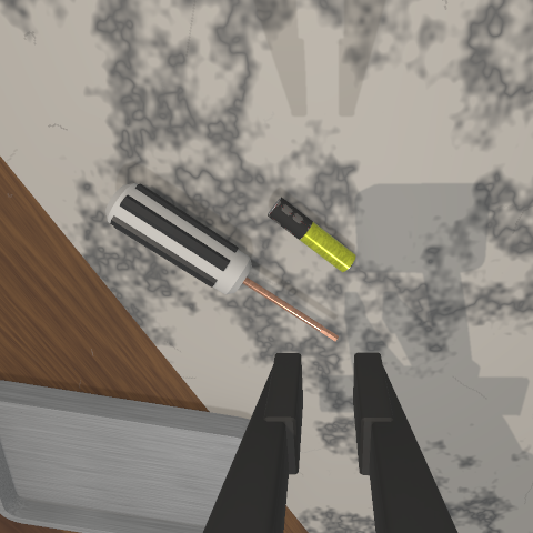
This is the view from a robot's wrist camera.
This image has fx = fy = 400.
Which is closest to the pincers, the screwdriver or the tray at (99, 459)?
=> The screwdriver.
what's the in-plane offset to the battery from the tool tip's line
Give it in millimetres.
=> Translate 7 mm to the left and 0 mm up.
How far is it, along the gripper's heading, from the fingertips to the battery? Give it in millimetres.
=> Still 94 mm.
